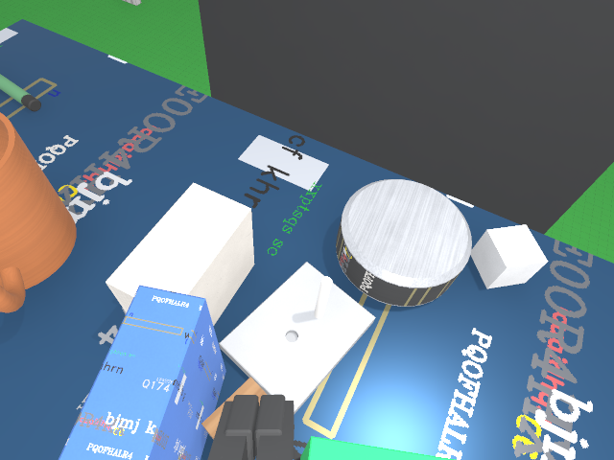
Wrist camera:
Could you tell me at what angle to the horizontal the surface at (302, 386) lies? 0 deg
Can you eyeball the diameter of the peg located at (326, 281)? 6 mm
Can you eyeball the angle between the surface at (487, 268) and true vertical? 0 deg
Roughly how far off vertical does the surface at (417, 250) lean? 90 deg
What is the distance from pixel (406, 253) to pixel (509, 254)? 70 mm
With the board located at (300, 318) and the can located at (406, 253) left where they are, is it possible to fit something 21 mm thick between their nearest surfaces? No
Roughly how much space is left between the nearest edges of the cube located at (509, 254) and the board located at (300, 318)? 86 mm
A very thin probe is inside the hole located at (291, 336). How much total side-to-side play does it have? 8 mm
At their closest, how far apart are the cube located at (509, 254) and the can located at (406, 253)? 13 mm
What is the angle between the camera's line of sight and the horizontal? 55 deg
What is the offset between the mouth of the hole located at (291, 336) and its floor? 4 mm
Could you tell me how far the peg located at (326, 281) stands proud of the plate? 43 mm
